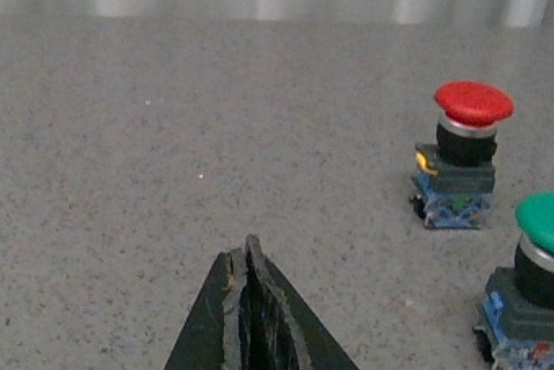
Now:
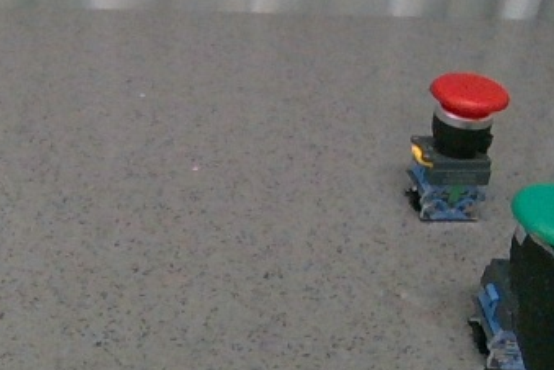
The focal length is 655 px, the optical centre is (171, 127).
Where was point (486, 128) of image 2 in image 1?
[490, 136]
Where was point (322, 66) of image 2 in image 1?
[327, 73]
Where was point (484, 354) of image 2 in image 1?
[489, 362]
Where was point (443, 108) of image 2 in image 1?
[448, 117]
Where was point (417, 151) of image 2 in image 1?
[422, 159]
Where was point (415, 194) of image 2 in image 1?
[420, 201]
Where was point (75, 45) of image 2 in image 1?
[81, 52]
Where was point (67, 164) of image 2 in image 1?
[73, 171]
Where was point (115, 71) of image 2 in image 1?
[120, 78]
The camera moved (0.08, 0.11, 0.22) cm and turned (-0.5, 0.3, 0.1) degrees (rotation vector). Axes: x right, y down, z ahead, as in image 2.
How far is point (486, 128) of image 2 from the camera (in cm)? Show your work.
Same point in image 1: (490, 136)
Lens distortion: small
Without the rotation = (490, 136) rotated by (0.5, -0.3, -0.1) degrees = (486, 130)
Shift in y = 130 − 128 = 2 px, too small to triangulate
Depth by eye ≈ 33.4 cm
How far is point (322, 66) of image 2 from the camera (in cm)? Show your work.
Same point in image 1: (327, 73)
Lens distortion: small
Without the rotation = (327, 73) rotated by (0.5, -0.3, -0.1) degrees = (323, 67)
Shift in x = 323 − 322 = 1 px, too small to triangulate
Depth by eye ≈ 54.8 cm
